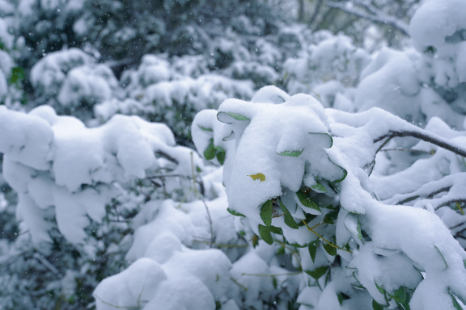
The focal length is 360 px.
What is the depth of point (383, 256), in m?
0.58
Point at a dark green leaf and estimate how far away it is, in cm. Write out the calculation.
Position in the image: (230, 117)
Edges: (218, 116), (249, 119)
Size in pixels = √((249 − 218)² + (119 − 116)²) = 31 px
Physical size ≈ 5.5 cm
Depth = focal length × physical size ÷ size in pixels = 360 × 5.5 ÷ 31 = 63.9 cm
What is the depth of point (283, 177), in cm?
57.5
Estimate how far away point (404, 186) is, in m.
0.85
